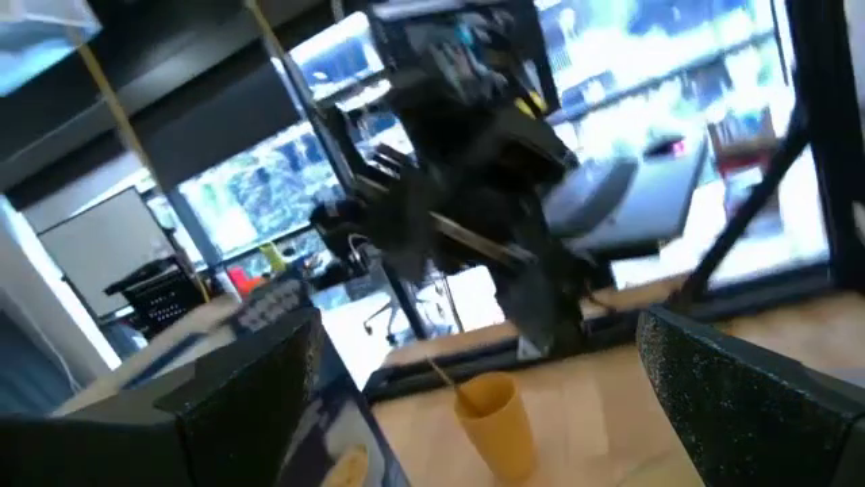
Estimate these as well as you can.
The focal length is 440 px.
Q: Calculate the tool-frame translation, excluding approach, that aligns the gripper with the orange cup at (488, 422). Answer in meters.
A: Move the gripper 0.045 meters to the right and 0.282 meters down.
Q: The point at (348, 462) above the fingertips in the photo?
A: No.
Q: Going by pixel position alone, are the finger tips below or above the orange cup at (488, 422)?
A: The finger tips appear above the orange cup at (488, 422) in the photo.
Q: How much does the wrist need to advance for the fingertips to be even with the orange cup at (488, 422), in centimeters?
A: Close to 28.2 centimeters.
